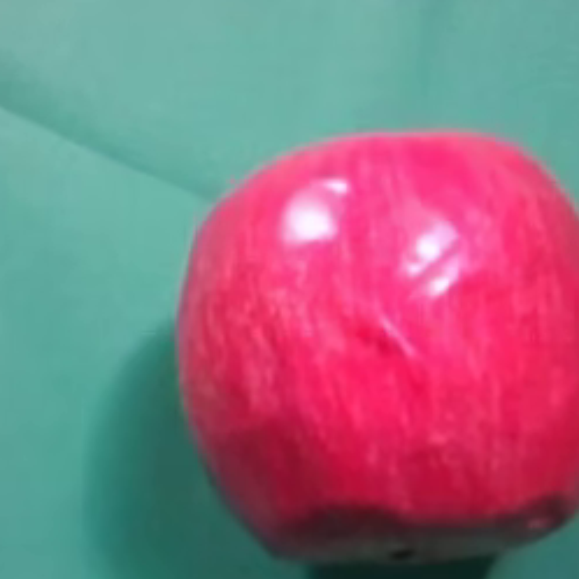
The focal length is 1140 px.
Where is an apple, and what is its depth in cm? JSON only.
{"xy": [401, 345], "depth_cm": 16.8}
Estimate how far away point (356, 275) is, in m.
0.170
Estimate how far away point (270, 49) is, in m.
0.258
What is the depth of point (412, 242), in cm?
17.1
